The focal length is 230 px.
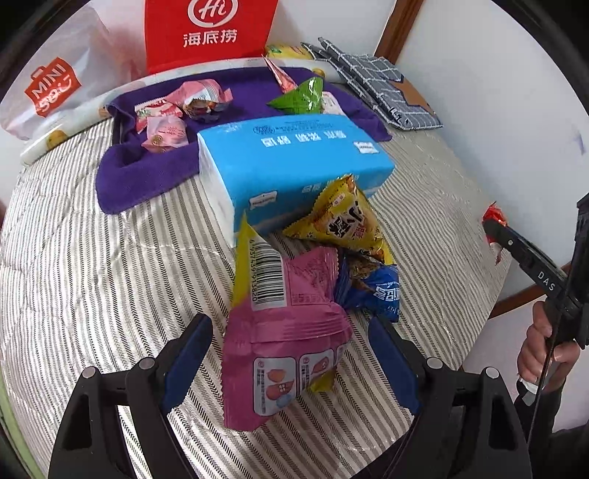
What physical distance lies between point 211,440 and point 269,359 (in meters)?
0.091

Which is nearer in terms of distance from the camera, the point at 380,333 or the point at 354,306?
the point at 380,333

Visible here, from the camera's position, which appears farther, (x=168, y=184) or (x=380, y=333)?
(x=168, y=184)

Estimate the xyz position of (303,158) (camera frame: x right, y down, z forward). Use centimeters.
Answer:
(0.9, -6.8, 14.8)

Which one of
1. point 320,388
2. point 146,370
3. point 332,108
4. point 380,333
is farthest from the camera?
point 332,108

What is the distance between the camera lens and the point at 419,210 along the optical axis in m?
0.241

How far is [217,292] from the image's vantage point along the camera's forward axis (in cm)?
15.3

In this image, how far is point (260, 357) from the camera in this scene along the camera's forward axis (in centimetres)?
8.9

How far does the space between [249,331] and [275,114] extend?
0.281 m

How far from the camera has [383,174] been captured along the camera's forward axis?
18.3cm

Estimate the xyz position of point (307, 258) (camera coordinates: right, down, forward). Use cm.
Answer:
(1.2, 0.2, 15.8)

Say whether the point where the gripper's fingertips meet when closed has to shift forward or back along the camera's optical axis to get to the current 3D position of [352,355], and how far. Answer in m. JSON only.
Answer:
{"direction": "forward", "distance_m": 0.022}

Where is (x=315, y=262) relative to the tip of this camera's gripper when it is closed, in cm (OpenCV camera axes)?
(1.7, -3.0, 2.7)

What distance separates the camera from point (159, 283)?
0.146 meters

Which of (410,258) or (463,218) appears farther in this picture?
(463,218)

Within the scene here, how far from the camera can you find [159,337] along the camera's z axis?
0.425ft

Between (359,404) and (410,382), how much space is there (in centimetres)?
9.7

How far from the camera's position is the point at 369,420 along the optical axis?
0.130 meters

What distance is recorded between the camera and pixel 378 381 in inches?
5.75

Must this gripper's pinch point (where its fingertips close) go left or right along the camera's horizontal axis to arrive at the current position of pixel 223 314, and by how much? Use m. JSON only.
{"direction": "left", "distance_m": 0.046}

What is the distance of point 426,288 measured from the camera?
0.640ft

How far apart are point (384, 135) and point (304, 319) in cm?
32.9

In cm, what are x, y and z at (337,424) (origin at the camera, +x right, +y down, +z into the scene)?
(3.3, 12.0, 12.6)

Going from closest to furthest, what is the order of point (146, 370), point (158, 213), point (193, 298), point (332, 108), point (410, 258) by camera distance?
point (146, 370)
point (193, 298)
point (158, 213)
point (410, 258)
point (332, 108)

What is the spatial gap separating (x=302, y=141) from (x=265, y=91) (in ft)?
0.737

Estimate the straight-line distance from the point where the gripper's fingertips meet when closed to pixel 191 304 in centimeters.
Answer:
7.0

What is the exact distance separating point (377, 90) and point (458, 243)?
0.310 metres
